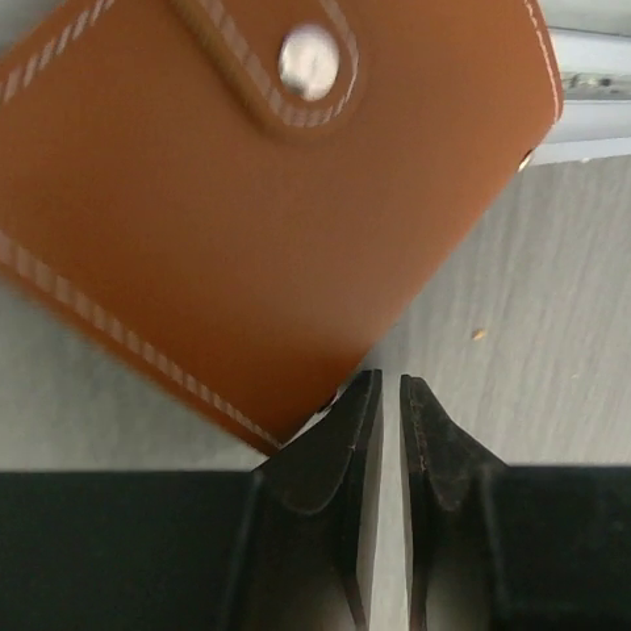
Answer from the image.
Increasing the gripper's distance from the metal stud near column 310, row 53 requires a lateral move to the right.
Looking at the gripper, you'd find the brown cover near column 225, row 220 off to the left in this shot.
